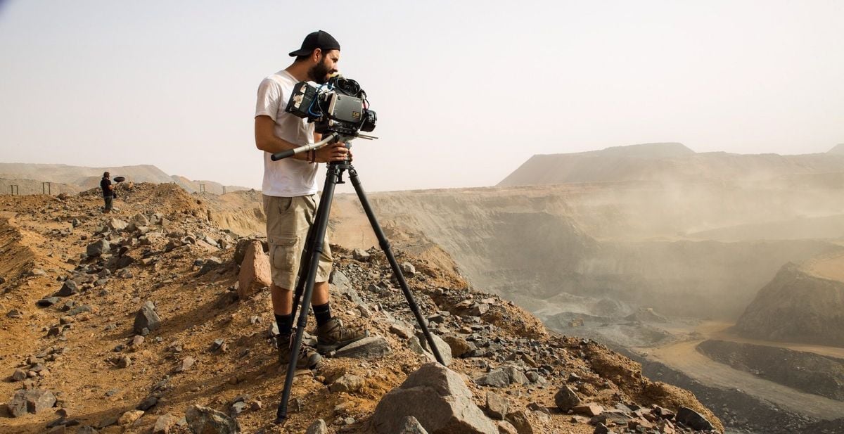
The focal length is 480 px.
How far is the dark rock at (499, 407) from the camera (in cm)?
280.5
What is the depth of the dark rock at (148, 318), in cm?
472.7
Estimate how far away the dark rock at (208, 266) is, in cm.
615.6
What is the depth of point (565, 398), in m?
3.787
